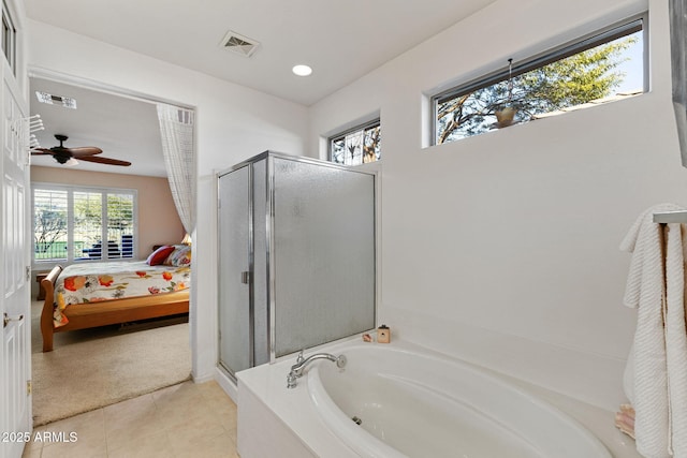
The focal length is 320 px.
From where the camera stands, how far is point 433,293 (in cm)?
220

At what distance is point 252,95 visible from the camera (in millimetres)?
2945

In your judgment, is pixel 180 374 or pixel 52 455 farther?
pixel 180 374

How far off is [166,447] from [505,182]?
2.48 m

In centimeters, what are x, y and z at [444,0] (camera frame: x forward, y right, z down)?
(185, 58, -132)

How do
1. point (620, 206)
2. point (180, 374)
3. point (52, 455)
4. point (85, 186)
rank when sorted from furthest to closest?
point (85, 186) > point (180, 374) > point (52, 455) > point (620, 206)

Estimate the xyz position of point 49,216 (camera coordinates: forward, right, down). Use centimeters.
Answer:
(561, -513, -23)

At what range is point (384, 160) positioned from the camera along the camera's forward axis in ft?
8.31

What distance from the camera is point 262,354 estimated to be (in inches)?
84.0

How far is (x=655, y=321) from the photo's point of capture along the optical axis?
2.55 feet

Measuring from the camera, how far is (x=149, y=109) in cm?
333

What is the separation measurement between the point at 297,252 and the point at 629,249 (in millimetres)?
1700

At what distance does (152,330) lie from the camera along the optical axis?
3.92 meters

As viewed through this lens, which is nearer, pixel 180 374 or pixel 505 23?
pixel 505 23

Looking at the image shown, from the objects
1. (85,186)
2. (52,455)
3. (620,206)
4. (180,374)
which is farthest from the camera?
(85,186)

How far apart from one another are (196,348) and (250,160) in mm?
1580

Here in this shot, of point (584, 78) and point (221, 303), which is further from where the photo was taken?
point (221, 303)

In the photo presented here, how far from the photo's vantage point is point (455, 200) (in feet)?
6.75

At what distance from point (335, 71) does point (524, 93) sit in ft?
4.73

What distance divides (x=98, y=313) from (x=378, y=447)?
12.1ft

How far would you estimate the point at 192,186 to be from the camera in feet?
8.67

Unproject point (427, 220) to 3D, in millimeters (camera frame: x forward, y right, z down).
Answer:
(2227, 585, -60)

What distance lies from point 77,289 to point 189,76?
105 inches
